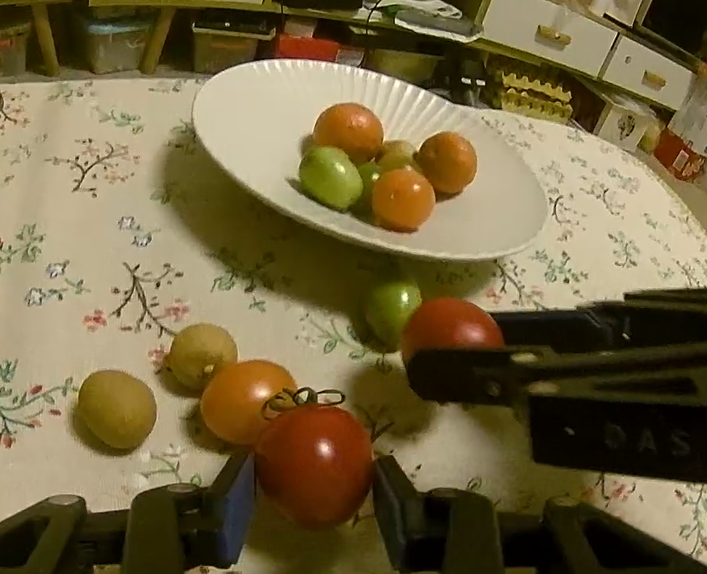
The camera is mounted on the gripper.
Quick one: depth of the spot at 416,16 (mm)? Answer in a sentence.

The range from the camera to the spot at 416,16 is 1169 millimetres.

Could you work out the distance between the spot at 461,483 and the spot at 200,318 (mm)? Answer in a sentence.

The segment joining the spot at 461,483 and the spot at 200,318 has a length of 127 millimetres.

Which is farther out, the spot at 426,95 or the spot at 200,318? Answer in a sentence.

From the camera's viewpoint, the farther of the spot at 426,95 and the spot at 200,318 is the spot at 426,95.

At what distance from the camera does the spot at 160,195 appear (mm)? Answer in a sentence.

The spot at 160,195 has a depth from the camera of 273 millimetres.

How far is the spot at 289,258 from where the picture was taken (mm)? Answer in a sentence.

From the lens, the spot at 289,258 is about 267 millimetres away.

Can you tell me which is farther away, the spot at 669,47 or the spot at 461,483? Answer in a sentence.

Comparing the spot at 669,47 with the spot at 461,483, the object at greater depth is the spot at 669,47.

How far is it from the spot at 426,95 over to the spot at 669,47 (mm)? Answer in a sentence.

The spot at 669,47 lies at a distance from the spot at 426,95 of about 1584 millimetres.

